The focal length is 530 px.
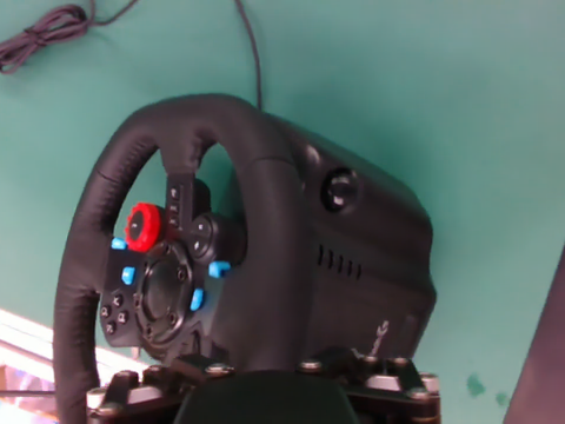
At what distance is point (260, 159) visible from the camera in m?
0.283

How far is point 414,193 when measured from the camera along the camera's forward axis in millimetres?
459

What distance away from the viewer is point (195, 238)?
339mm

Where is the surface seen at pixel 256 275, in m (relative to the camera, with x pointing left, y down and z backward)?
(0.013, 0.032, -0.267)

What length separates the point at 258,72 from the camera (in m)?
0.497

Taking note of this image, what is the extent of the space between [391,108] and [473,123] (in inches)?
2.93

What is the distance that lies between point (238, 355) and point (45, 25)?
0.378m

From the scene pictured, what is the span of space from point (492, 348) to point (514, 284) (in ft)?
0.213

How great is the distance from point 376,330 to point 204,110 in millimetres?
211

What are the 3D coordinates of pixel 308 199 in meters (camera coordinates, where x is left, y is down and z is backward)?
(-0.018, -0.008, -0.363)

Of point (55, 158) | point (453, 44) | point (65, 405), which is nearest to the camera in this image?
point (65, 405)

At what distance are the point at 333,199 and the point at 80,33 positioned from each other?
0.993 feet

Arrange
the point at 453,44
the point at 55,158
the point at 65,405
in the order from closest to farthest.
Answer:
the point at 65,405, the point at 453,44, the point at 55,158

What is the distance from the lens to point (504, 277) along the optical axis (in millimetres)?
503

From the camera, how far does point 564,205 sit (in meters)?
0.490

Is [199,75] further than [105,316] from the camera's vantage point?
Yes

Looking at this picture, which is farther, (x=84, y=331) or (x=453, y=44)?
(x=453, y=44)

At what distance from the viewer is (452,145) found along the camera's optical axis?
1.612 feet

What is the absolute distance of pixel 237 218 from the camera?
0.367m

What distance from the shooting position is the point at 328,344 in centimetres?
38.3

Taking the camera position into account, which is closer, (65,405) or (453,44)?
(65,405)

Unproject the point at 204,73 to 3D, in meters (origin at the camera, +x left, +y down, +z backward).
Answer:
(0.074, -0.130, -0.501)

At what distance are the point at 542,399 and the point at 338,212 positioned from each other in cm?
29.7
